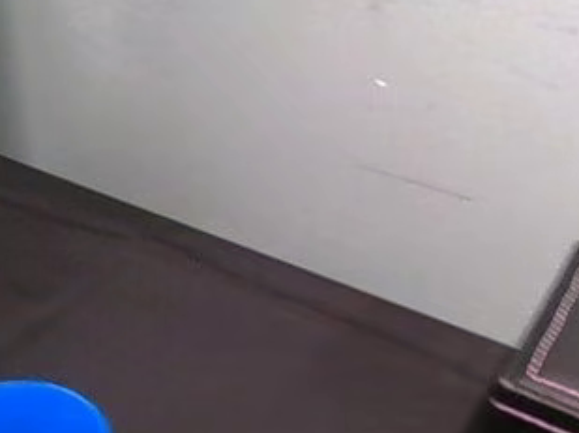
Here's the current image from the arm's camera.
### How far back is the point at 244,92 relative to the point at 396,373, as seen by the camera? No need to be exact. Don't use digits.
Three hundred sixty-nine millimetres

### Let me know the depth of the point at 59,32. No need to be exact. Don't use digits.
Eight hundred eighty-seven millimetres

### the camera and the point at 341,287 less than 600 millimetres apart? True or false?
True

### Of the two, the point at 503,214 and the point at 133,304, which one is farther back?
The point at 503,214

### The point at 445,111 is how far from the camera? No need to be exact. Don't use digits.
Six hundred sixty-five millimetres

### How far apart are the point at 59,32 and the point at 445,111 in real space, point to point? No need to be exact. Don't use digits.
Four hundred eighty-three millimetres

### What is the direct line distance between the point at 503,214 and the point at 244,92? No need to be exact. Don't use digits.
Two hundred ninety-two millimetres

